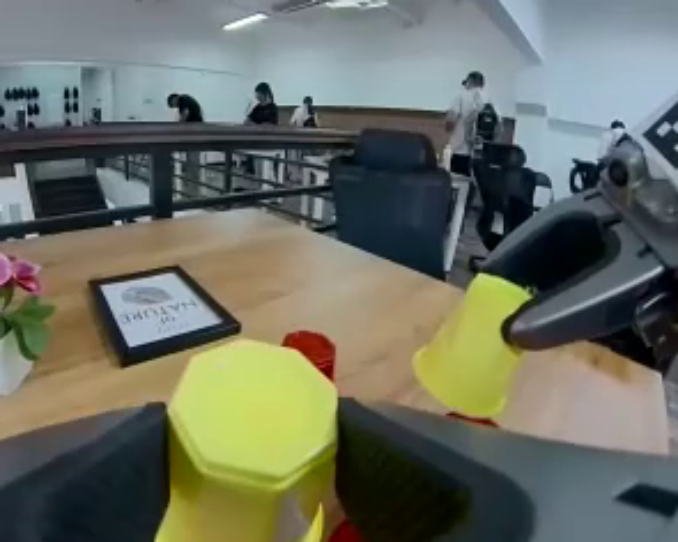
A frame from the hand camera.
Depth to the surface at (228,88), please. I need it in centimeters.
508.2
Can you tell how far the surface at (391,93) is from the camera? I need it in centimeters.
470.2
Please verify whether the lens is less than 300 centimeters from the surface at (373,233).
Yes
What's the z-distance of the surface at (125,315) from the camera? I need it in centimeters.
37.8
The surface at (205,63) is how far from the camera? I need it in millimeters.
4862
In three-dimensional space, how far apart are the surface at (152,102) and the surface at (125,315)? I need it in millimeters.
5832
